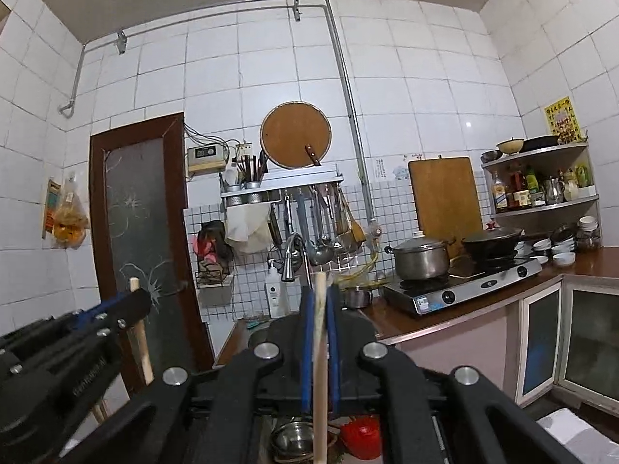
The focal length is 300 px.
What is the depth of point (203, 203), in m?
1.427
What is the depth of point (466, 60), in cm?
172.5
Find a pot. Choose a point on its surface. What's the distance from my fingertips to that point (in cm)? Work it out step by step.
Where the fingertips would meet: pixel (320, 297), depth ≈ 12.9 cm
Pot: pixel (420, 259), depth ≈ 114.4 cm
Forward = object depth - fingertip depth = 114.4 - 12.9 = 101.5 cm
Right of the fingertips ≈ 40.9 cm
Down from the fingertips ≈ 14.0 cm
Total distance = √(forward² + right² + down²) = √(101.5² + 40.9² + 14.0²) = 110.3 cm
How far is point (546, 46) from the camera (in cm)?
129.5
